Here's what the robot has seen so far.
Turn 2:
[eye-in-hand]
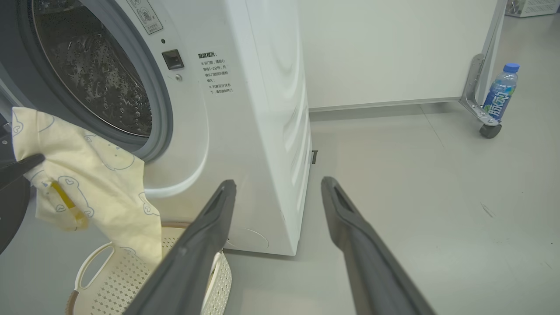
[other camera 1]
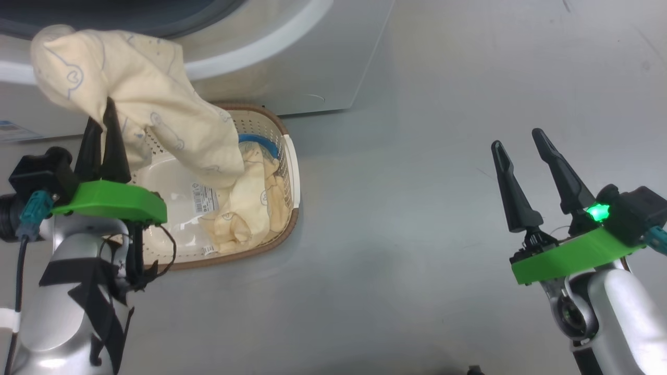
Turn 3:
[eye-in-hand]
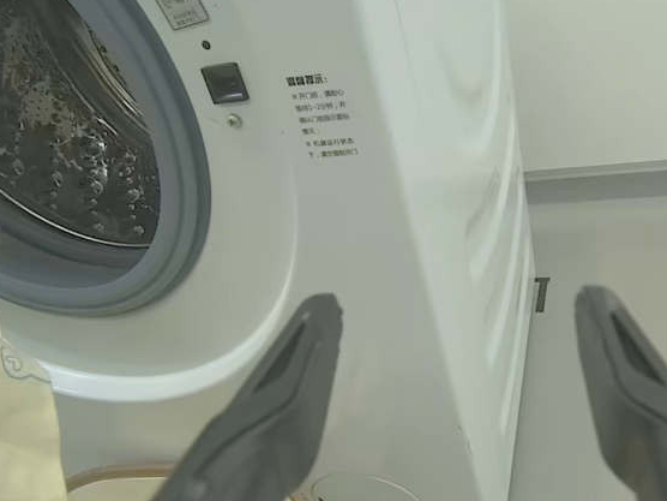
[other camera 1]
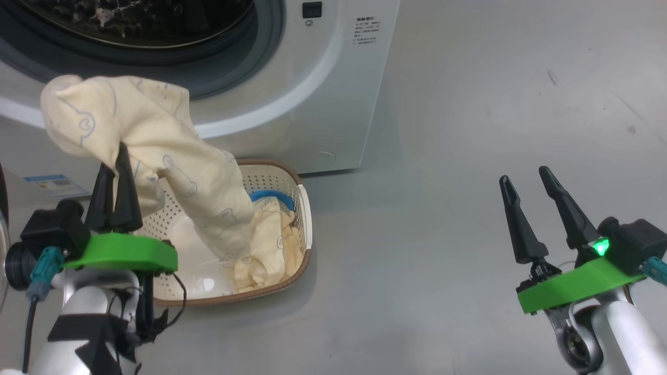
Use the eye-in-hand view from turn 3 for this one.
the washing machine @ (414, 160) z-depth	34 centimetres.
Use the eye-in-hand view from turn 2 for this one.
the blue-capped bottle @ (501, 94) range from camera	71 centimetres.
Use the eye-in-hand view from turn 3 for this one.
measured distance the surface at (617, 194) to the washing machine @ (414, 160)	78 centimetres.
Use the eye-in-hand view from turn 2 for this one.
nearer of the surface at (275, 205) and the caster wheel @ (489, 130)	The surface at (275, 205).
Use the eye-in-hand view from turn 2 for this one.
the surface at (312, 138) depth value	90 centimetres.
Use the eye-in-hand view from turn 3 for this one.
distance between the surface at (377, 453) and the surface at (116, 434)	25 centimetres.
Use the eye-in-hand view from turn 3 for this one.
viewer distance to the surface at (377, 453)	48 centimetres.
